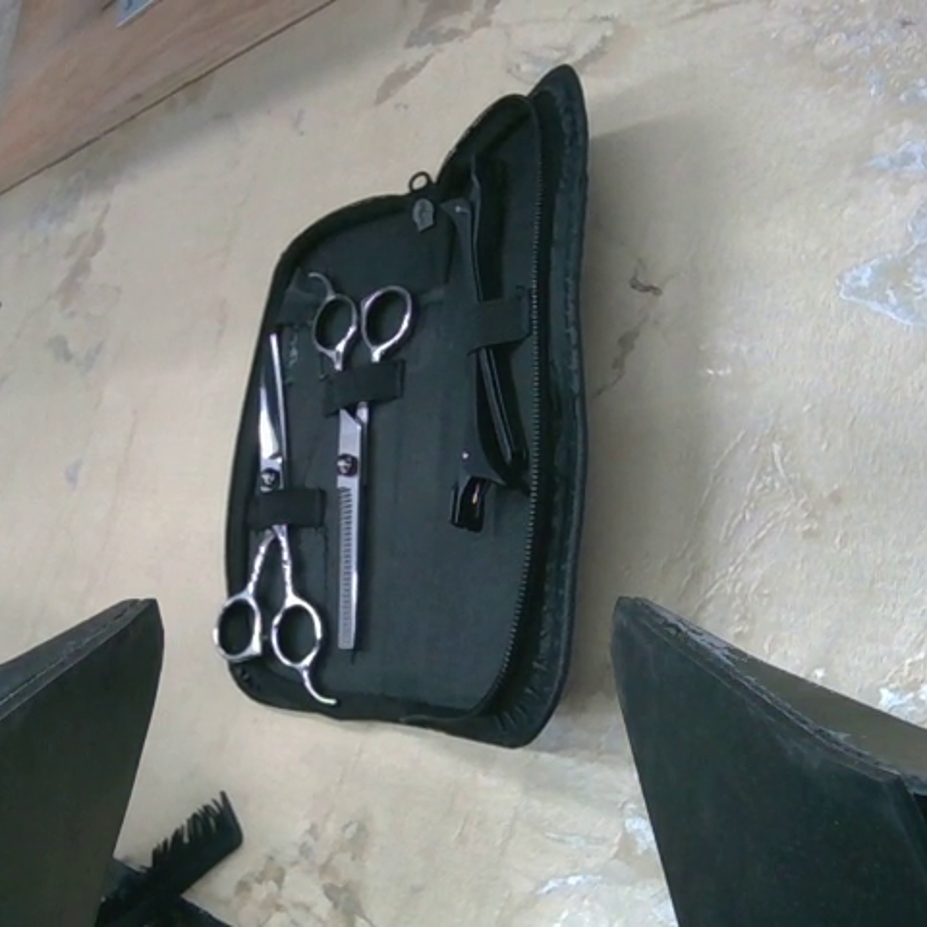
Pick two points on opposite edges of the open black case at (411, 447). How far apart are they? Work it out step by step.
Physical span ≈ 20.7 cm
Edge pixels: (385, 721), (439, 170)
Span in the image = sqrt((439 - 385)^2 + (721 - 170)^2) = 554 px
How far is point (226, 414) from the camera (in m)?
0.406
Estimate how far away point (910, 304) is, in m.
0.229
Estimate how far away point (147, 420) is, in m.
0.448
